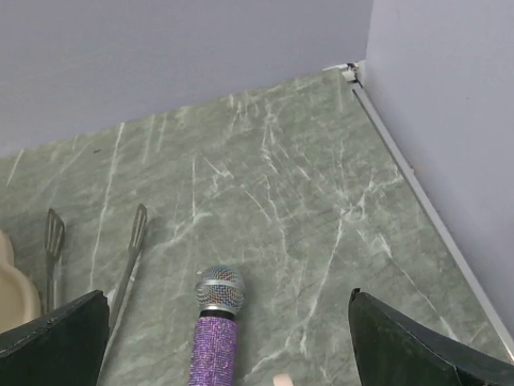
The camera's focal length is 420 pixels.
**Question:** Fingertips to the purple glittery microphone located at <219, 288>: how far, in m? Round it. Just the number.
**Answer:** 0.26

